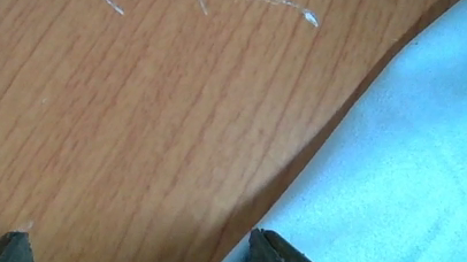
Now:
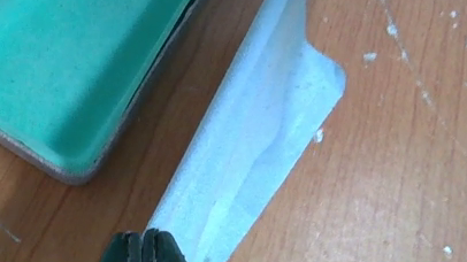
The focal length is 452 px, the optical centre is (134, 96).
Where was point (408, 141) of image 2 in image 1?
out of view
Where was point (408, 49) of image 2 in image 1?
out of view
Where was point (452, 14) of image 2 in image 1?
out of view
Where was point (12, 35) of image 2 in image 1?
out of view
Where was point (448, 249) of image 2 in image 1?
out of view
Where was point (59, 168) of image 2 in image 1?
out of view
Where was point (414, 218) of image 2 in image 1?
out of view
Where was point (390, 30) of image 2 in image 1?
out of view
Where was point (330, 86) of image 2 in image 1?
out of view
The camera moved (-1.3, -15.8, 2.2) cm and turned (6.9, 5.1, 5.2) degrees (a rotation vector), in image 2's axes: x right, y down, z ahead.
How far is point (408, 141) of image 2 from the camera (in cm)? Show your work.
In image 1: out of view, so can't triangulate
Depth ~ 17.8 cm
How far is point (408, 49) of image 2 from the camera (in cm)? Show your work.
In image 1: out of view, so can't triangulate
Depth ~ 19.7 cm
